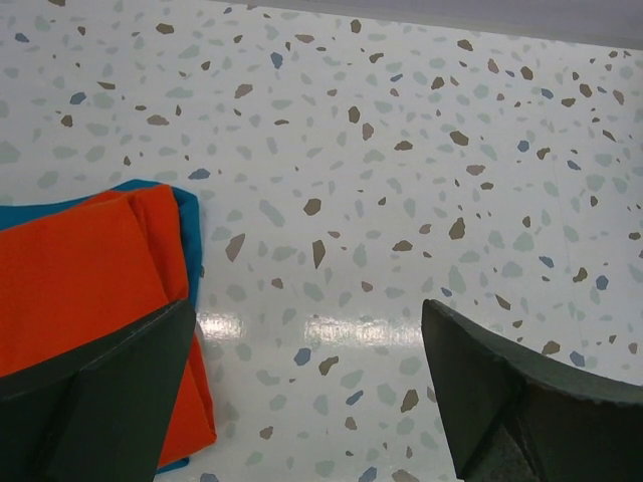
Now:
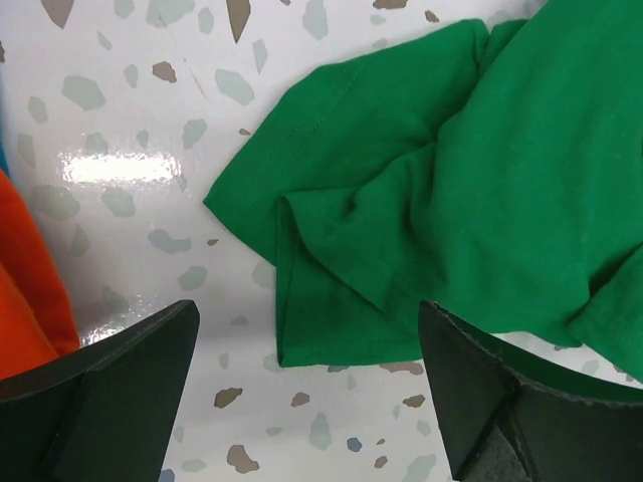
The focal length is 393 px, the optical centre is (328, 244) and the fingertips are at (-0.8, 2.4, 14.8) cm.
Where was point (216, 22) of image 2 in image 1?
[306, 259]
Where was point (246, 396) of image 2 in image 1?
out of view
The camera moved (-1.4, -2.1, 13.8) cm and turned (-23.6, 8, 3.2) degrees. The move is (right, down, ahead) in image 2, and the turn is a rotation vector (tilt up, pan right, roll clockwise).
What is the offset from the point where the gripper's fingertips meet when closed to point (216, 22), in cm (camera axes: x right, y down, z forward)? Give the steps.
In image 1: (306, 259)
Lens distortion: small
With the camera's turn undone = (306, 259) rotated by (23.6, -8, -3.2) degrees = (242, 91)
Shift in y = 91 - 22 = 69 px
Pixels from centre = 91 - 244 = -153 px
Depth = (focal length * move down - pixels from centre * move ahead) / shift = (393 * (-2.1) - (-153) * 13.8) / 69 = (-825.3 - (-2111.4)) / 69 = 1286.1 / 69 = 18.6 cm
Right of the camera = (x - centre x) * depth / focal length = (216 - 328) * 18.6 / 393 = -5.3 cm
Down from the camera = (y - centre y) * depth / focal length = (22 - 244) * 18.6 / 393 = -10.5 cm
Offset = (right, down, depth) - fingertips = (-5.3, -10.5, 18.6) - (-0.8, 2.4, 14.8) = (-4.5, -12.9, 3.8) cm
If I closed now, would that point be between the fingertips? no
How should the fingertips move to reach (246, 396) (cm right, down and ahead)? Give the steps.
In image 1: out of view, so can't triangulate
Depth ≈ 20.0 cm
Right of the camera = (x - centre x) * depth / focal length = (246 - 328) * 20.0 / 393 = -4.2 cm
Down from the camera = (y - centre y) * depth / focal length = (396 - 244) * 20.0 / 393 = 7.7 cm
Offset = (right, down, depth) - fingertips = (-4.2, 7.7, 20.0) - (-0.8, 2.4, 14.8) = (-3.4, 5.3, 5.2) cm
If I closed now, would that point be between the fingertips? no
